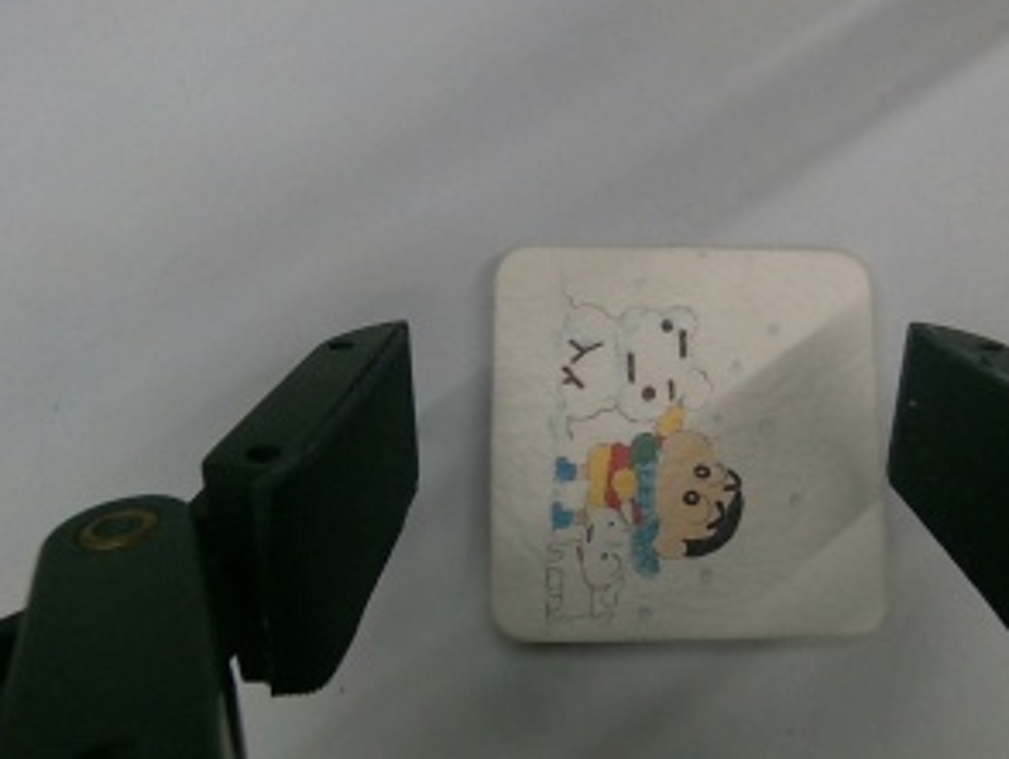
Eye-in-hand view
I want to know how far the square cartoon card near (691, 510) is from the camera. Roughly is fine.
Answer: 0.11 metres from the camera.
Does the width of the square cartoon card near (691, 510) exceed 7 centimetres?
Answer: no
